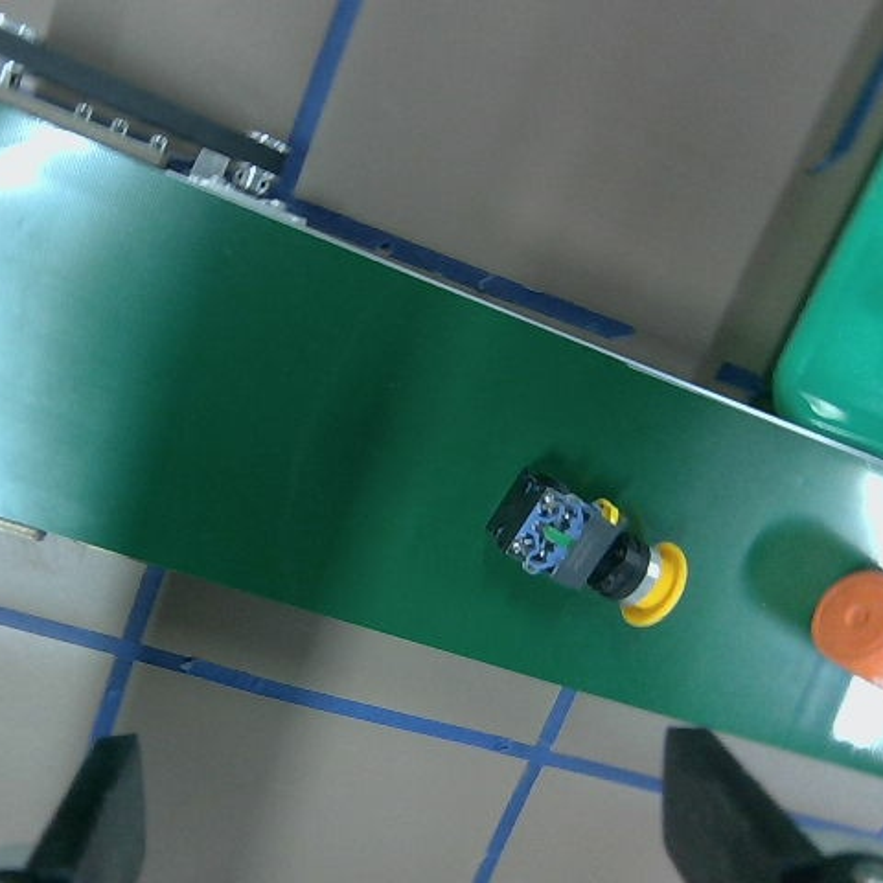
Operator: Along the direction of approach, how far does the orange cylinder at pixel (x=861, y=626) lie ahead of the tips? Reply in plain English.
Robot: Depth-wise, along the approach, the orange cylinder at pixel (x=861, y=626) lies in front of the fingers by 23.4 cm.
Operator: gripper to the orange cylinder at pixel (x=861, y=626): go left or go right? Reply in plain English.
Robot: Aligning the TCP with the orange cylinder at pixel (x=861, y=626) requires a shift to the right.
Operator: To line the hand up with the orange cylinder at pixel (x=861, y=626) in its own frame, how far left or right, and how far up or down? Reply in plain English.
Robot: Aligning the claw with the orange cylinder at pixel (x=861, y=626) in the gripper's frame takes 23.4 cm to the right and 5.4 cm down.
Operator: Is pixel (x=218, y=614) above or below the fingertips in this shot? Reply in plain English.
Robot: In the shot, pixel (x=218, y=614) is above the fingertips.
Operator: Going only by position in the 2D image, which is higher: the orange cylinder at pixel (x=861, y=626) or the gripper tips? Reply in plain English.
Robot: In the 2D image, the orange cylinder at pixel (x=861, y=626) appears higher than the gripper tips.
